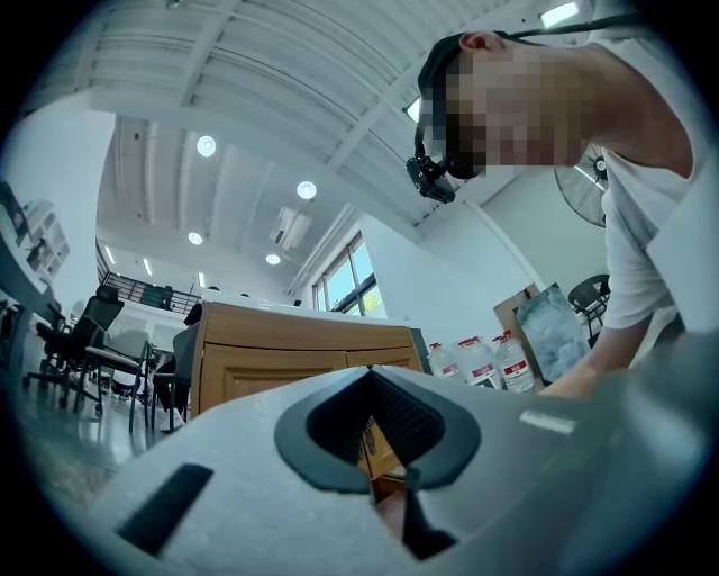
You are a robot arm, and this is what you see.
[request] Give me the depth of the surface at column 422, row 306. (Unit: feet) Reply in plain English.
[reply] It's roughly 9 ft from the lens.
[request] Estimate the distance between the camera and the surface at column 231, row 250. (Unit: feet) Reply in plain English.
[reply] I'd estimate 20 ft.
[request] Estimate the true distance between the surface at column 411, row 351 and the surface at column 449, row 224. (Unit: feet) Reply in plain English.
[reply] The distance is about 9 ft.
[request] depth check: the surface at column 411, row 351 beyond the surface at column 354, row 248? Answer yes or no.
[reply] No.
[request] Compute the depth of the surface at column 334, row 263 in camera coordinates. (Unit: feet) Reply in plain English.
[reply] The depth is 20 ft.
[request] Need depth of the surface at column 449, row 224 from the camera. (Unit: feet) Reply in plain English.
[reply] Somewhere near 9 ft.
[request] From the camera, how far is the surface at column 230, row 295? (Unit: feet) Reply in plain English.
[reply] Somewhere near 1 ft.
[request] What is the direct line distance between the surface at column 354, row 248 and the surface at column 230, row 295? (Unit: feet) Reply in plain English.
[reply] approx 17 ft
